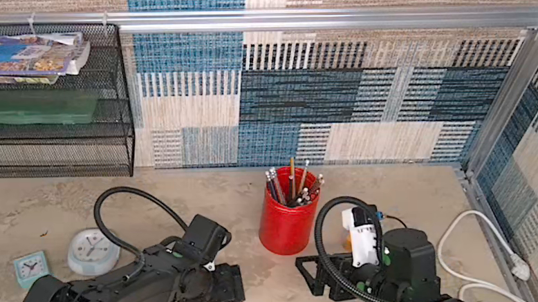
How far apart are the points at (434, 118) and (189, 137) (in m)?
0.551
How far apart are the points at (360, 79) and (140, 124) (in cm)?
48.2
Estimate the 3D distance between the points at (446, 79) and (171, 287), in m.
0.782
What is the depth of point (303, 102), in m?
1.139
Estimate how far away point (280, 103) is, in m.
1.138
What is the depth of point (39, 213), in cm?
116.4
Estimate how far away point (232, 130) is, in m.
1.193
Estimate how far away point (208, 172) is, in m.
1.254
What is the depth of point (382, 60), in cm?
106.4
